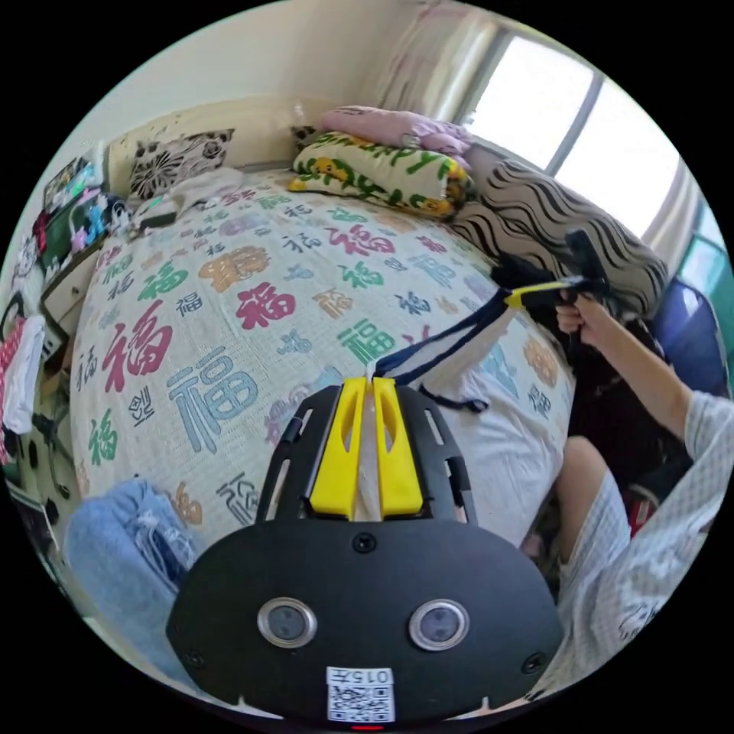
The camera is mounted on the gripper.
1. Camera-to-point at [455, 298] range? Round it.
Its depth is about 0.53 meters.
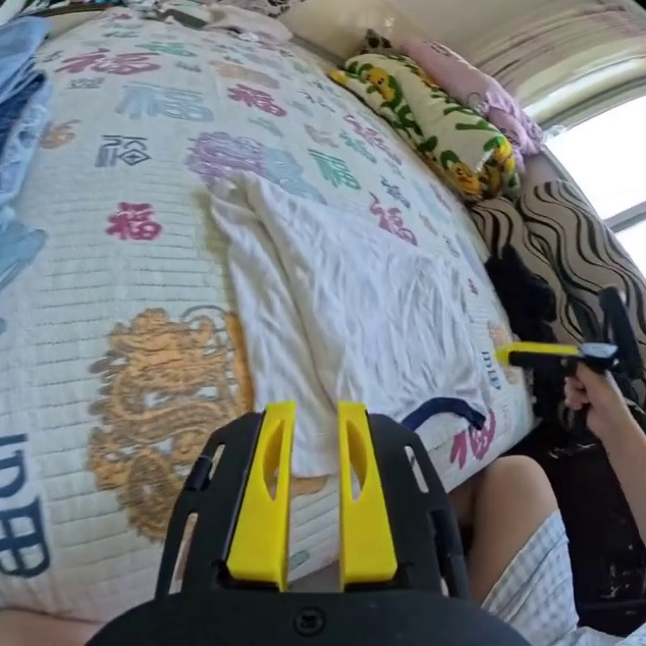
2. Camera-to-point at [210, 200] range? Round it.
Its depth is about 0.26 meters.
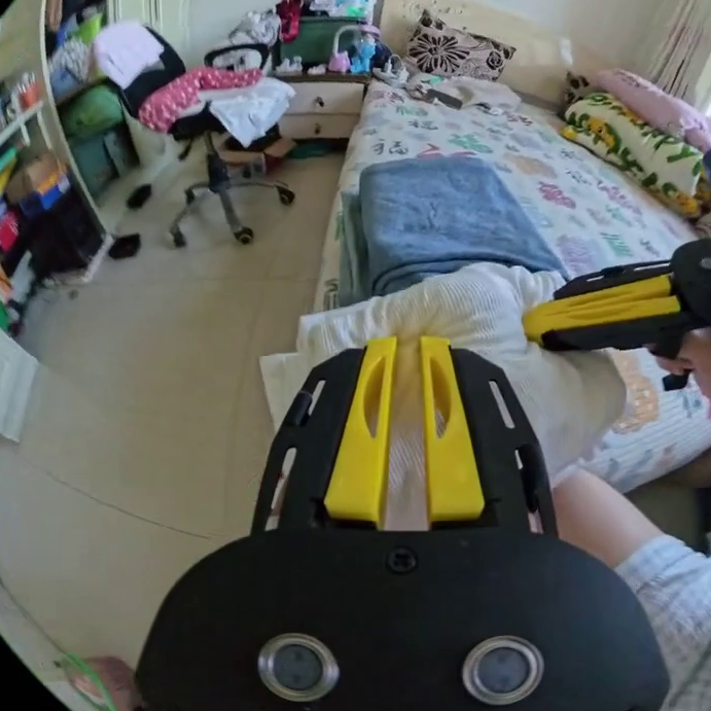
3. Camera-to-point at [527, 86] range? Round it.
Its depth is about 1.04 meters.
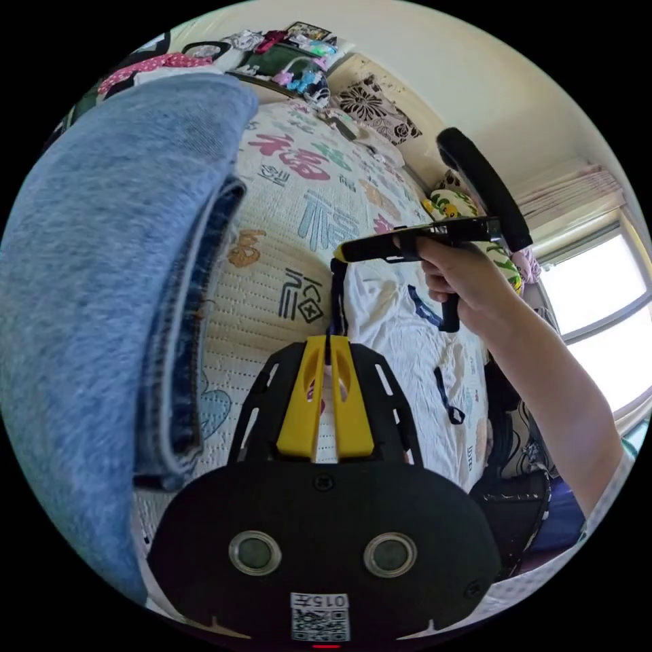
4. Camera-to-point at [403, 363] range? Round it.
Its depth is about 0.29 meters.
